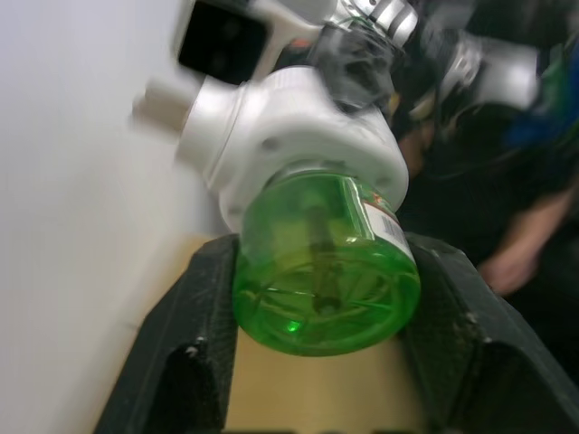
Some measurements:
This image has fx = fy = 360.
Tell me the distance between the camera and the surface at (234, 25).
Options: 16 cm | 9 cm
16 cm
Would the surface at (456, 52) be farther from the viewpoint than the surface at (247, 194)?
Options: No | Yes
Yes
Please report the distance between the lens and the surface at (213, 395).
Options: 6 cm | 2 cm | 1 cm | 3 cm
6 cm
